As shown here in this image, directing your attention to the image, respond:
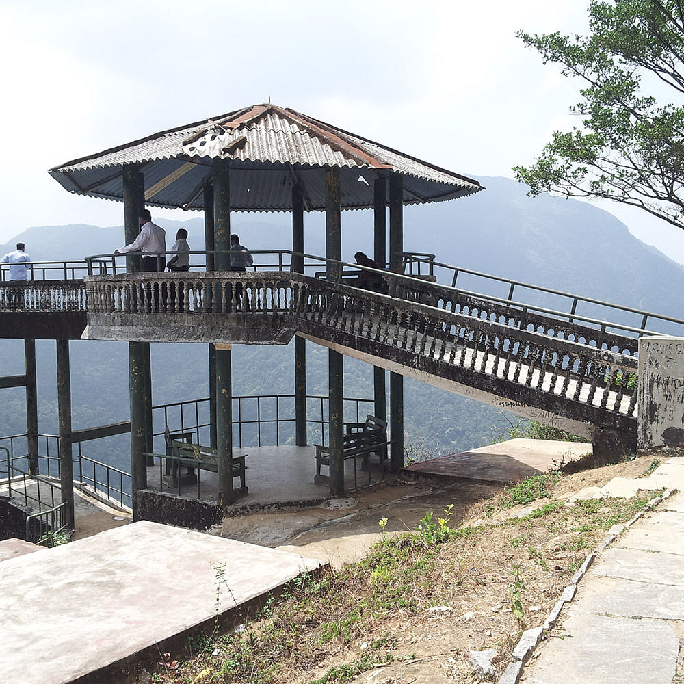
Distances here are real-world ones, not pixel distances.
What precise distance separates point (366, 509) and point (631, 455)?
4.90 metres

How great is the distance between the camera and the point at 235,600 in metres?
4.28

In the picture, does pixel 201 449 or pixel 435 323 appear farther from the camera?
pixel 201 449

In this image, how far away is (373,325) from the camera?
11.7 m

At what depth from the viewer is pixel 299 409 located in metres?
17.4

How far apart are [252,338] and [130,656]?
8488mm

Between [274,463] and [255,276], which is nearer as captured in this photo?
[255,276]

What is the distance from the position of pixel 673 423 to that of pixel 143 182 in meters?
11.4

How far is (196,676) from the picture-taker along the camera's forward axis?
3.85 meters

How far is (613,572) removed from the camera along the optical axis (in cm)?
499

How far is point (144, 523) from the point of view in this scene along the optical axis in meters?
5.73

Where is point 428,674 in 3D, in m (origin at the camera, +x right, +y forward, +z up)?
(0.48, 3.79, -1.86)

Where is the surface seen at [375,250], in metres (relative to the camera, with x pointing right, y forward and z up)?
(0.77, 15.80, 2.14)

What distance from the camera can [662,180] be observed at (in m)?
18.5

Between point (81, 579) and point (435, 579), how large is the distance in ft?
8.67

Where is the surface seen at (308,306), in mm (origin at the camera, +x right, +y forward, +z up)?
(-611, 12250, 635)

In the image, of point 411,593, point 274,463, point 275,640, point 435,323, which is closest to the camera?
point 275,640

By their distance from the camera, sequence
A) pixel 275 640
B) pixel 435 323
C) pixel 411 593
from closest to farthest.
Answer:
pixel 275 640, pixel 411 593, pixel 435 323

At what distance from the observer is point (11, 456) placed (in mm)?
19766

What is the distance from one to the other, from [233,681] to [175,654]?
380 millimetres

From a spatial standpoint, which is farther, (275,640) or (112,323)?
(112,323)

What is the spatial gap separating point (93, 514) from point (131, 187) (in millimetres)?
8821

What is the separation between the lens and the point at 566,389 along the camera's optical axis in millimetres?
9664
